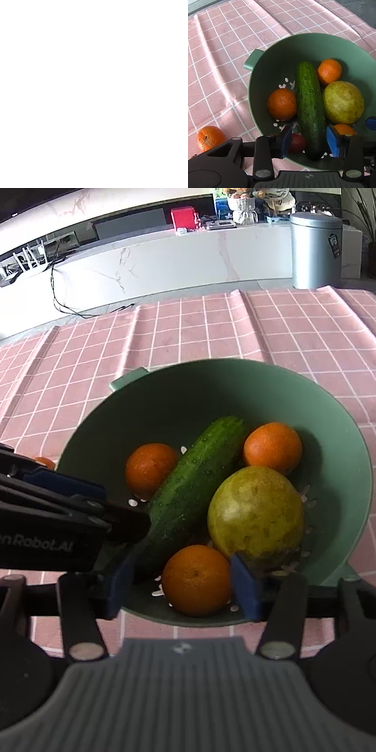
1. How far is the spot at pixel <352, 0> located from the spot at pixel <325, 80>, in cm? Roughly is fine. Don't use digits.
one hundred sixty centimetres
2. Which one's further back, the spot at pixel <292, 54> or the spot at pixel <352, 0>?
the spot at pixel <352, 0>
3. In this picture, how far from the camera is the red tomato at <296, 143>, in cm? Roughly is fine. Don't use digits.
seventeen centimetres
